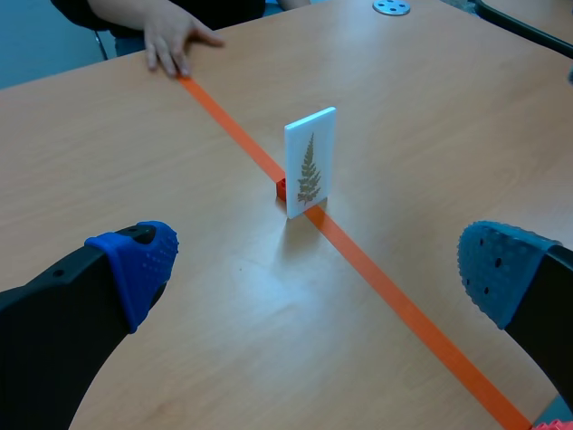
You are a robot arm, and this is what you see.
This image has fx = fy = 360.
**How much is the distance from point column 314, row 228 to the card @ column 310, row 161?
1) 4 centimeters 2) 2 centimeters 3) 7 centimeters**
3)

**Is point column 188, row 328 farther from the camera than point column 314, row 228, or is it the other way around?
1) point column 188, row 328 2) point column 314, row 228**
2)

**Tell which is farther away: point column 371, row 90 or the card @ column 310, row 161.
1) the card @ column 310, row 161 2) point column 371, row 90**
2)

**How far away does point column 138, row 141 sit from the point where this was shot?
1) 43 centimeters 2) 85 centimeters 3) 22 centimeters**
1)

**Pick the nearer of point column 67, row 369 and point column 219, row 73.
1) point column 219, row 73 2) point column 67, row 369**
2)

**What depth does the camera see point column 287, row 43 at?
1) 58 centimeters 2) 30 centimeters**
1)

